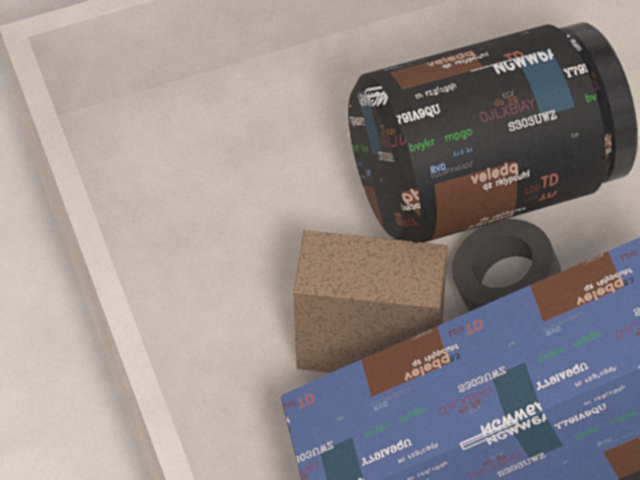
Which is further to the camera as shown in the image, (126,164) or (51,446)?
(126,164)

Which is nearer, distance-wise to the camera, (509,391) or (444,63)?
(509,391)

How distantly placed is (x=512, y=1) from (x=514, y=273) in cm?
18.5

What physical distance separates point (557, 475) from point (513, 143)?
0.528 ft

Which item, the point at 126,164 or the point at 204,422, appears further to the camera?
the point at 126,164

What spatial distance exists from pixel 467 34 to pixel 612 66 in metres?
0.184

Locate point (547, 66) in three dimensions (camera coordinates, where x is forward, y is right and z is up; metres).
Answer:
(1.076, 0.110, 0.084)

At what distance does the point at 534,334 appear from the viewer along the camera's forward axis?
101.0cm

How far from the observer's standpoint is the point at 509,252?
45.53 inches

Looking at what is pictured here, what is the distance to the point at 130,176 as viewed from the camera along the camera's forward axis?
1202mm

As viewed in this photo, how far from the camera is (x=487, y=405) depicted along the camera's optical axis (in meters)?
0.997

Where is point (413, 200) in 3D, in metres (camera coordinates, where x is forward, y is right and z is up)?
(1.061, 0.045, 0.019)

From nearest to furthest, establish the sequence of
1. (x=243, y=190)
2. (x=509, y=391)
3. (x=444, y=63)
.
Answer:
(x=509, y=391) < (x=444, y=63) < (x=243, y=190)

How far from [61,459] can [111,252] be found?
0.123 m

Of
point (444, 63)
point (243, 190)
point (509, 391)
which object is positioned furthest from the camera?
point (243, 190)

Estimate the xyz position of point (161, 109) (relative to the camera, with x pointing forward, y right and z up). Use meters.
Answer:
(1.227, -0.087, 0.072)

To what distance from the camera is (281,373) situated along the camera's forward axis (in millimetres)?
1132

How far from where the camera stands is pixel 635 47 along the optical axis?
1.247m

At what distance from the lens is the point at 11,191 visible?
1202mm

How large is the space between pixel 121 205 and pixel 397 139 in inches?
7.86

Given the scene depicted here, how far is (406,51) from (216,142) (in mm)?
122

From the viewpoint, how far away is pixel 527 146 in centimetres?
106.7

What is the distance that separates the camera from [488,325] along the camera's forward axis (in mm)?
1023
